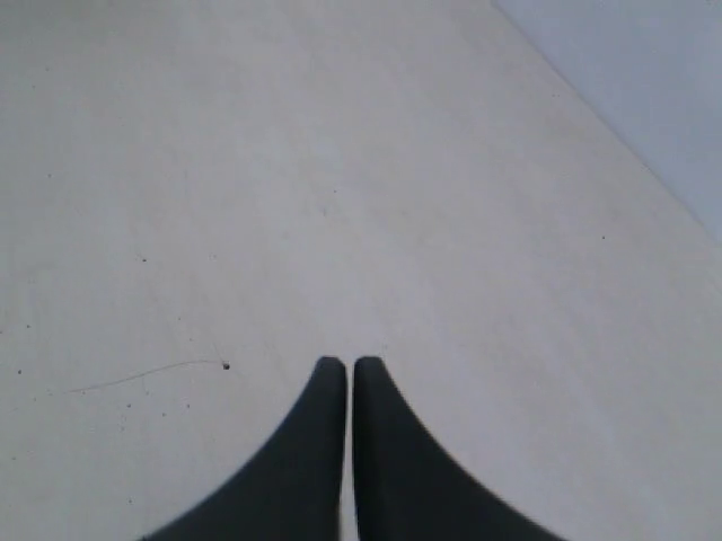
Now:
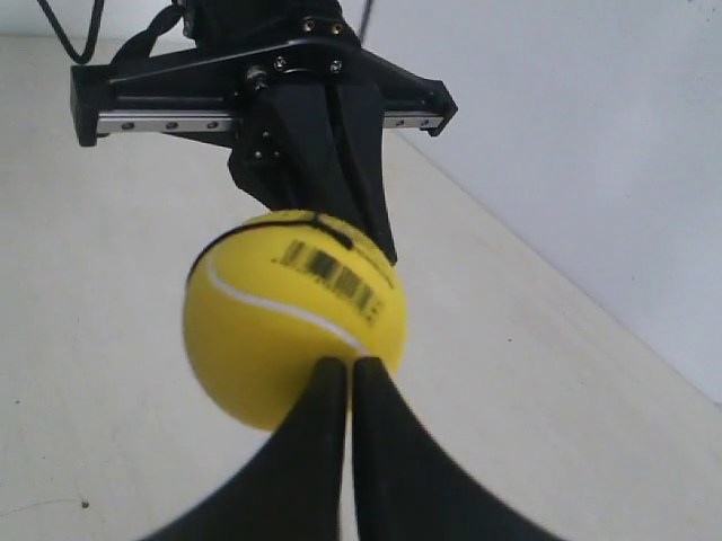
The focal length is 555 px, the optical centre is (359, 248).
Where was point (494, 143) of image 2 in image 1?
[603, 16]
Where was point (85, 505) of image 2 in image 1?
[226, 367]
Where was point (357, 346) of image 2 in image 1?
moved
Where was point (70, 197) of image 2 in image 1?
[156, 38]
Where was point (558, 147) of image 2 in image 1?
[682, 29]
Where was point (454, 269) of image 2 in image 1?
[546, 156]
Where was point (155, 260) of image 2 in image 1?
[253, 120]
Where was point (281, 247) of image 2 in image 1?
out of view
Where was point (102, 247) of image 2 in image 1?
[198, 100]
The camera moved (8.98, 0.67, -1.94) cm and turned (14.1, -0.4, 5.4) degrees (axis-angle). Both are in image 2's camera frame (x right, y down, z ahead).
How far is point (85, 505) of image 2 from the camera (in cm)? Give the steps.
In image 1: (226, 367)
Lens distortion: small
With the camera's turn undone = (226, 367) rotated by (-14.1, 0.4, -5.4) degrees = (238, 534)
Disparity in x = 238 - 85 = 153 px
Pixels from centre = 238 - 359 = -121 px
Depth = (focal length * move right - pixels from centre * move ahead) / disparity = (555 * 8.98 - (-121) * (-1.94)) / 153 = (4983.9 - 234.74) / 153 = 4749.16 / 153 = 31.0 cm
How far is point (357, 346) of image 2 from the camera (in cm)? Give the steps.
In image 1: it moved, so can't triangulate
Estimated depth ≈ 11.7 cm
